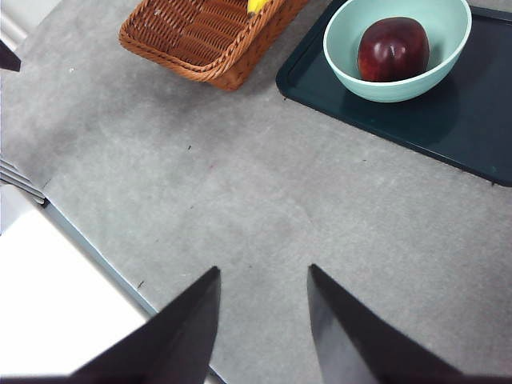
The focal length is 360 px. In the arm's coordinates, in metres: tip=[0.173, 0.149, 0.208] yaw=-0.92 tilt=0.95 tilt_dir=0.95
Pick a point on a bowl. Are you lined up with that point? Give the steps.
Bowl: at (445, 19)
Going straight down, the gripper lands at: (355, 344)
Error right in the picture ~ 0.119 m
Error up in the picture ~ 0.257 m
Picture right, in the arm's axes = (cos(yaw), sin(yaw)) = (cos(-0.92), sin(-0.92)) = (0.606, -0.796)
Picture up, in the arm's axes = (-sin(yaw), cos(yaw)) = (0.796, 0.606)
Move = error right * picture right + error up * picture up = 0.119 * (0.606, -0.796) + 0.257 * (0.796, 0.606) = (0.277, 0.061) m
New position = tip + move = (0.173, 0.149) + (0.277, 0.061) = (0.450, 0.210) m
Distance to move = sqrt(0.277**2 + 0.061**2) = 0.284 m
Lined up (within 0.02 m)? 0.284 >= 0.02, so no
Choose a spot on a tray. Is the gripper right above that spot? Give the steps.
Tray: at (458, 124)
Going straight down, the gripper lands at: (355, 344)
Error right in the picture ~ 0.110 m
Error up in the picture ~ 0.171 m
Picture right, in the arm's axes = (cos(yaw), sin(yaw)) = (cos(-0.92), sin(-0.92)) = (0.606, -0.796)
Picture up, in the arm's axes = (-sin(yaw), cos(yaw)) = (0.796, 0.606)
Move = error right * picture right + error up * picture up = 0.110 * (0.606, -0.796) + 0.171 * (0.796, 0.606) = (0.203, 0.016) m
New position = tip + move = (0.173, 0.149) + (0.203, 0.016) = (0.376, 0.165) m
Distance to move = sqrt(0.203**2 + 0.016**2) = 0.204 m
Lined up (within 0.02 m)? 0.204 >= 0.02, so no
